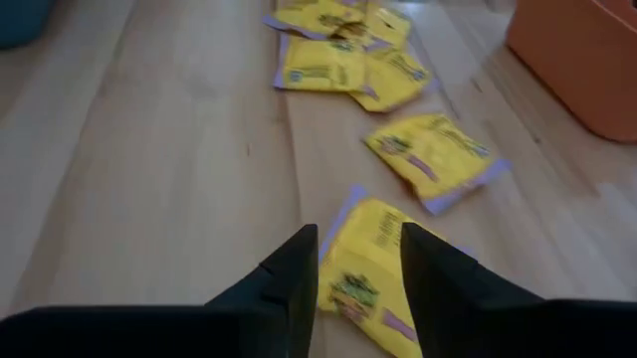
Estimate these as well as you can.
> Which way does the teal bin at (14,31) need to move relative to the camera to reach the candy packet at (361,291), farther or closer?
Closer
> The candy packet doesn't move. Which way, right or left, does the teal bin at (14,31) need to travel in the image to reach it?
Right
> Direction in the image for moving the teal bin at (14,31) to the candy packet? Answer up or down.
Down
